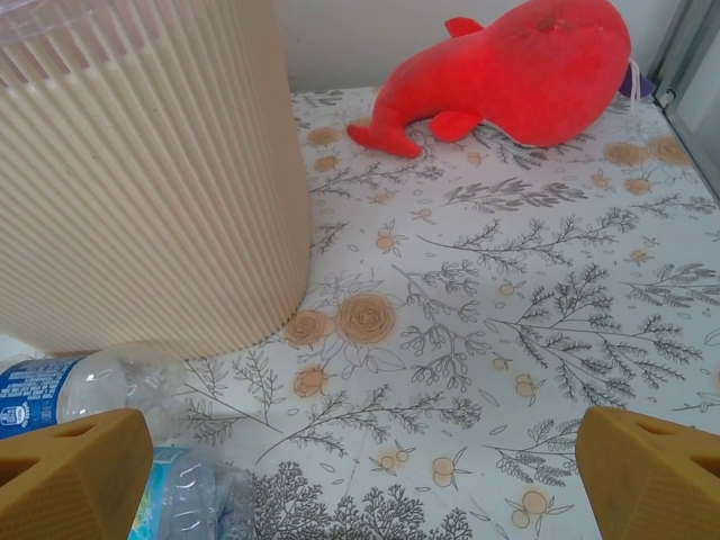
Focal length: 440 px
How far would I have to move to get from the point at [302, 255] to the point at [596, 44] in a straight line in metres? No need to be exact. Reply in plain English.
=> 0.26m or so.
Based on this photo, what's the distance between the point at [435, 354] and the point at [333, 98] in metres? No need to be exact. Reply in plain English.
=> It's about 0.30m.
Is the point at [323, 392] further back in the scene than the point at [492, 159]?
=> nope
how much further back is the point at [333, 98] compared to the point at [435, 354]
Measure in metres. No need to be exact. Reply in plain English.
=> 0.18m, approximately.
